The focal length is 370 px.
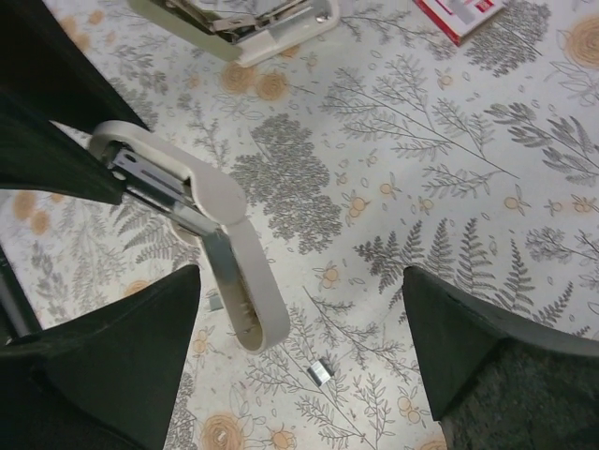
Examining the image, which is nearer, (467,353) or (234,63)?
(467,353)

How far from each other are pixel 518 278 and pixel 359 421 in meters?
0.150

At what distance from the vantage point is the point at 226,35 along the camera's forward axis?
0.317 metres

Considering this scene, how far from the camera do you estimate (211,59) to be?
1.209 feet

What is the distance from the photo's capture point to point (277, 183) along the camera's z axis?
1.051ft

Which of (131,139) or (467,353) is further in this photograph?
(131,139)

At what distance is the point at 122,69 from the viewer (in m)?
0.411

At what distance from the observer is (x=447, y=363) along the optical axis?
0.339 feet

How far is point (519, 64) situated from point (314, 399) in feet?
0.966

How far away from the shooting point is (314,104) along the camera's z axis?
32.0cm

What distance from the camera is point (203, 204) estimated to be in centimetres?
14.9

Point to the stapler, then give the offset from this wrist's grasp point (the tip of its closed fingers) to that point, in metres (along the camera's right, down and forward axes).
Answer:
[245, 272], offset (-0.023, -0.001, 0.002)

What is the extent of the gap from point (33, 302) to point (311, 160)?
346 mm

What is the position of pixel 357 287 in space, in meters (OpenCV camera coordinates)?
(0.042, 0.045, 0.282)

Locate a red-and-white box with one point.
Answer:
(463, 10)

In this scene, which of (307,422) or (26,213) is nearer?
(307,422)

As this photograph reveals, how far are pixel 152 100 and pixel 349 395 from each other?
34.5cm

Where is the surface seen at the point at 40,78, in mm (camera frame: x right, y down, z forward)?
(-94, -54, 129)

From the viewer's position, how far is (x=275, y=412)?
0.288m

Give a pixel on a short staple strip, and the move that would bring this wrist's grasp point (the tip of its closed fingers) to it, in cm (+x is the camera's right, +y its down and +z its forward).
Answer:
(319, 373), offset (1.4, 9.1, 13.0)
